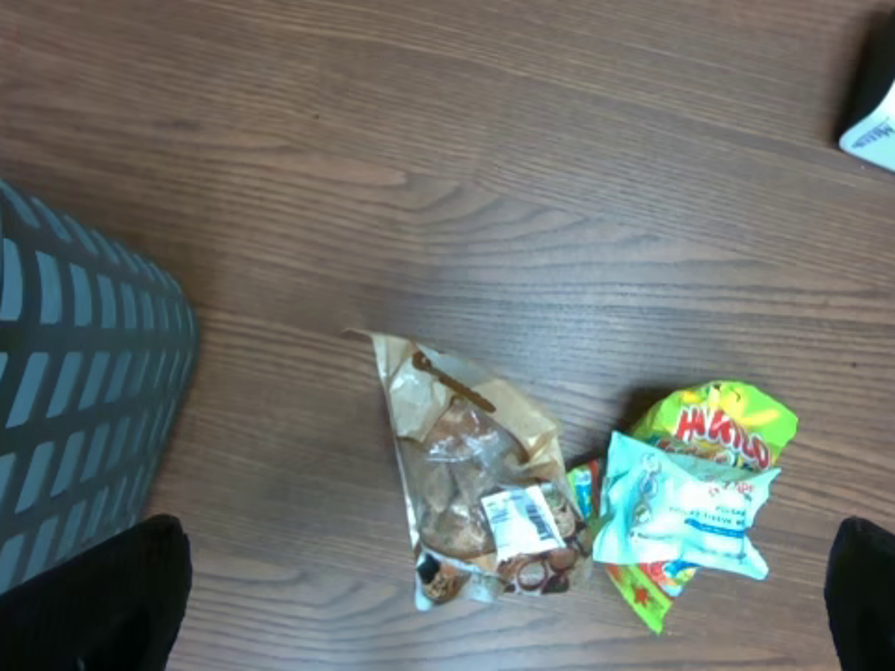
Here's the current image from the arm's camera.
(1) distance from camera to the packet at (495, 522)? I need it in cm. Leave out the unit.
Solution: 39.1
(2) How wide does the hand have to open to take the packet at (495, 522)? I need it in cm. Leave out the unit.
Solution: 10.7
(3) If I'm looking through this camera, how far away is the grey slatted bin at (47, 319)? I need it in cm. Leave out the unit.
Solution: 21.0
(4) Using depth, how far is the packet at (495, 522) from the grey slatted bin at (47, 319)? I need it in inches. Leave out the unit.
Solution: 10.6
